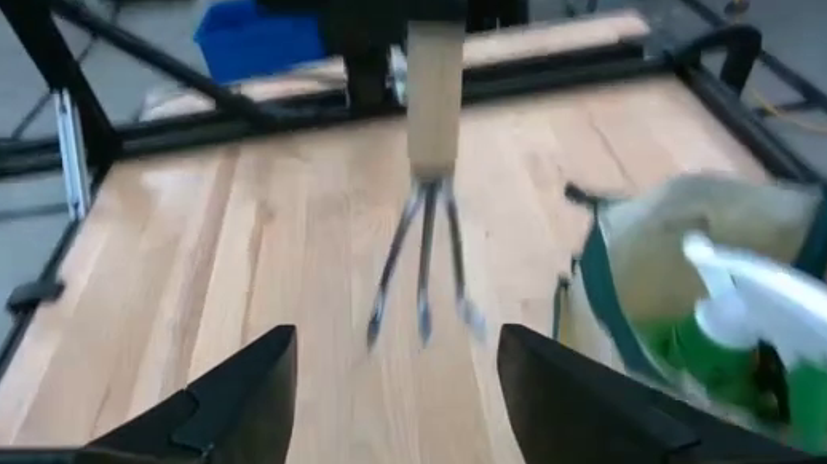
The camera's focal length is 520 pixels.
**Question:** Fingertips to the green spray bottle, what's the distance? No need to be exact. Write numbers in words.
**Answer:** two hundred eleven millimetres

